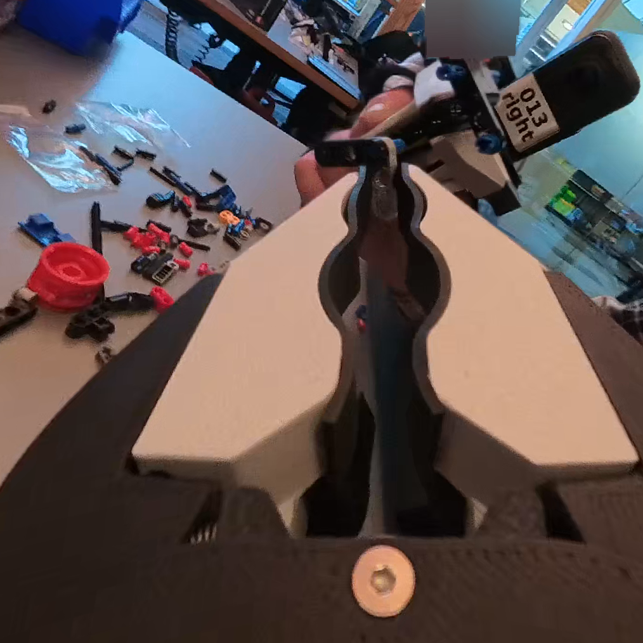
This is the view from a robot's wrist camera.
Estimate depth: the red wheel hub @ (69, 273). -> 0.270 m
Judging by depth only, is pixel (85, 92) nearer to the viewer than the grey table @ (186, 93)? Write 1 for yes and 0 for no. -> 1
Let me know the depth of pixel (75, 90). -> 0.433 m
